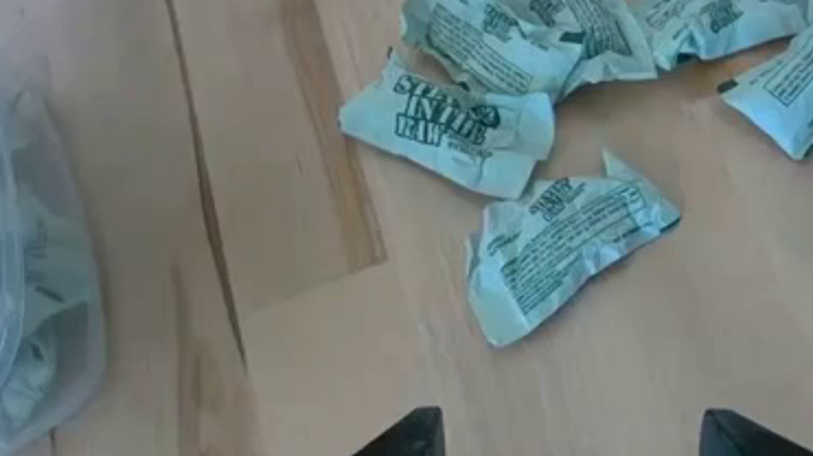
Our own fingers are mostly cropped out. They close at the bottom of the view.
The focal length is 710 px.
**Estimate the gripper-frame move that brings the fingertips to the packet located at <551, 240>. Measure in m. No need to be exact. Reply in plain English.**
0.00 meters to the left, 0.02 meters up and 0.07 meters forward from the fingertips.

